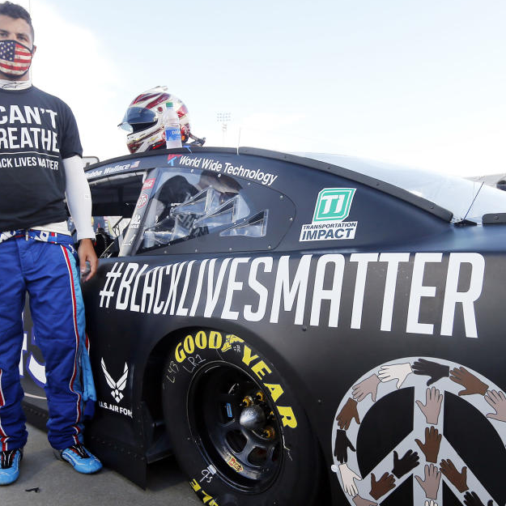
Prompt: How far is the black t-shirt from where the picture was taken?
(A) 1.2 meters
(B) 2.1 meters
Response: (B) 2.1 meters

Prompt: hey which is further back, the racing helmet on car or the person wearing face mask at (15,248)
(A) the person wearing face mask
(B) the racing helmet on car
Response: (B) the racing helmet on car

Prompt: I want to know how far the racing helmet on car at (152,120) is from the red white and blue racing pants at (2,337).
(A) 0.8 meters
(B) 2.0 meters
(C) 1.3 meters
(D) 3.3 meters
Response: (C) 1.3 meters

